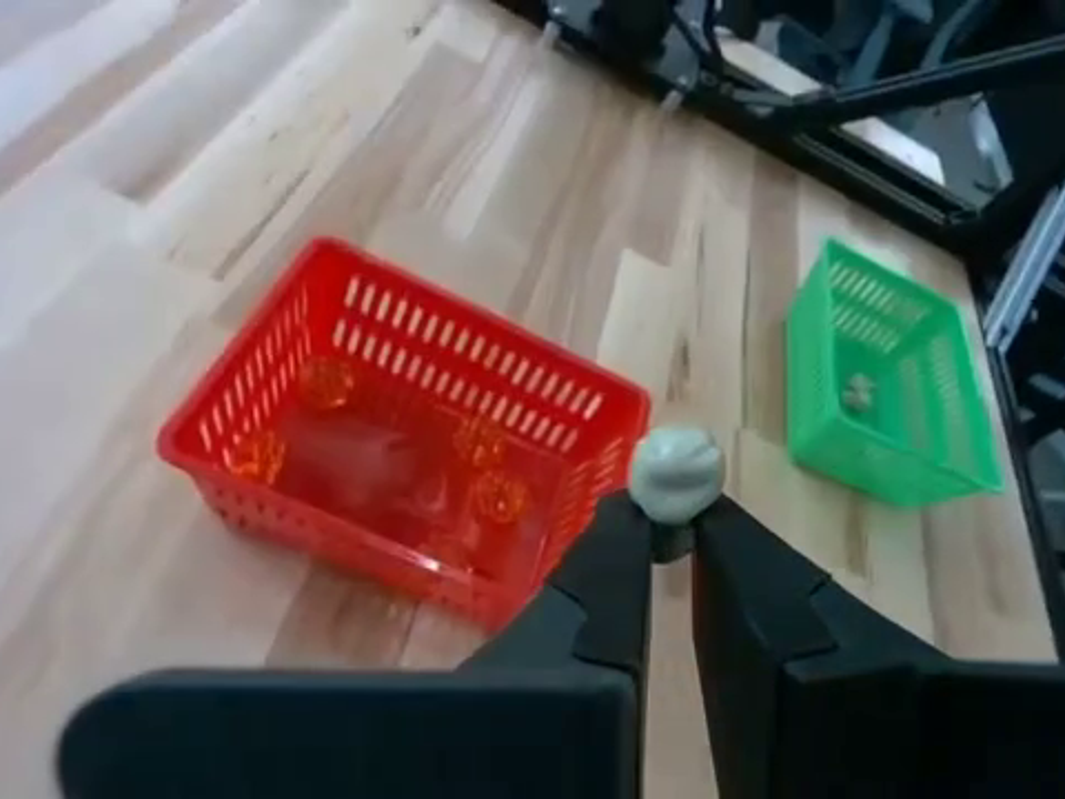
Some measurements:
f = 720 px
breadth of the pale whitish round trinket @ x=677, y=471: 1.3 cm
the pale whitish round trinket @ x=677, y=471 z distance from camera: 9.7 cm
